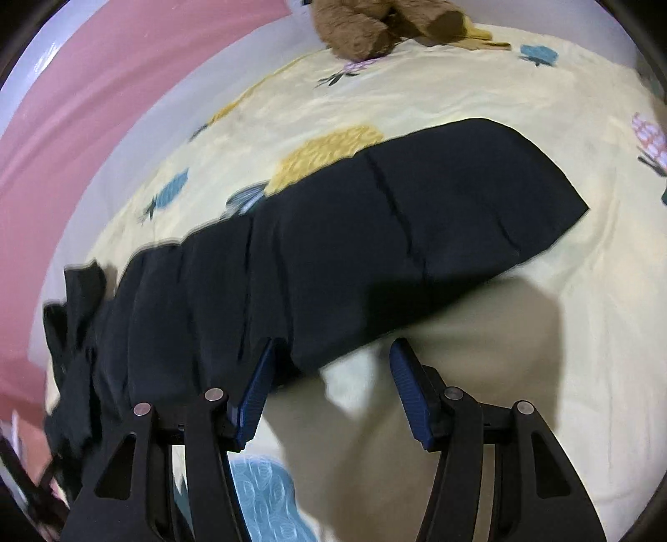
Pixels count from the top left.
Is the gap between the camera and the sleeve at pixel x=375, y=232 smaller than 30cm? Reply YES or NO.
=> YES
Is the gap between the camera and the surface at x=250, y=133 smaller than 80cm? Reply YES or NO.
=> YES
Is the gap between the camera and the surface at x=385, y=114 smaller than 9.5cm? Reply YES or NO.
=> NO
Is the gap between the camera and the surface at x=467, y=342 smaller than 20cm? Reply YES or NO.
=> YES
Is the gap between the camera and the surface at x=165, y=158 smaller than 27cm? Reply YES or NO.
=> NO
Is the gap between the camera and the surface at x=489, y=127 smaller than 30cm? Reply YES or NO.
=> YES
